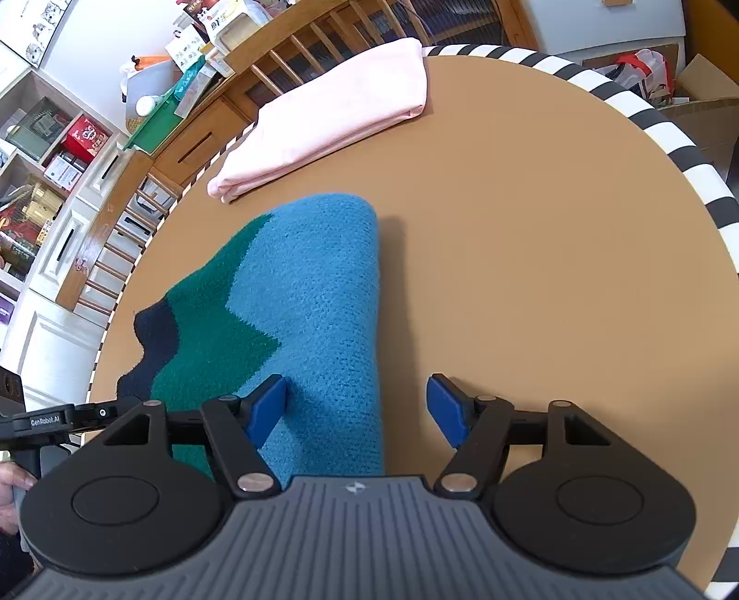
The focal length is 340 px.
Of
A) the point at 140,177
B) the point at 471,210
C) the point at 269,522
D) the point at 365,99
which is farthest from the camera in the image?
the point at 140,177

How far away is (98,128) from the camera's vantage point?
1103mm

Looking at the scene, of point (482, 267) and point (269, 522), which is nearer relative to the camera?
point (269, 522)

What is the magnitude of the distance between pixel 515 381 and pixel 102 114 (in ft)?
6.012

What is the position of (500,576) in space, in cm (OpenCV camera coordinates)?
(2.0, 3.8, 3.4)

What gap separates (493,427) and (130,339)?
535 millimetres

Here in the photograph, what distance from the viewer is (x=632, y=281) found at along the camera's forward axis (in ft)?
0.410

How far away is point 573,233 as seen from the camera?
153mm

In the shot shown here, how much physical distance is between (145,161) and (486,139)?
0.853 m

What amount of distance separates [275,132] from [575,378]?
42.0 cm

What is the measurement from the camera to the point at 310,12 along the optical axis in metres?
0.537

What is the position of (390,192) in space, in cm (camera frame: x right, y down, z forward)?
(2.4, -8.2, 24.5)

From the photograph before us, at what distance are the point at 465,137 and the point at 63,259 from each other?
1381 millimetres

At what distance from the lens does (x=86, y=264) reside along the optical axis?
0.692 metres

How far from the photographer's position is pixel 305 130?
348 mm

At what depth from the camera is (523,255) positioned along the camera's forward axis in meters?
0.165

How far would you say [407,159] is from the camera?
251 mm

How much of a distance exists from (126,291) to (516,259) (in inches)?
26.48

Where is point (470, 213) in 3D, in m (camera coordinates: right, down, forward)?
(0.069, -0.055, 0.196)

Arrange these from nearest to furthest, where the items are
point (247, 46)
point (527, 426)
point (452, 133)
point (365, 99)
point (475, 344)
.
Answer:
point (527, 426) < point (475, 344) < point (452, 133) < point (365, 99) < point (247, 46)

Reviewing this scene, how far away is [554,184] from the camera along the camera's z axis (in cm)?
17.0

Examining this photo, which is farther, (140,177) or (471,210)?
(140,177)

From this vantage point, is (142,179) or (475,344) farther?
(142,179)
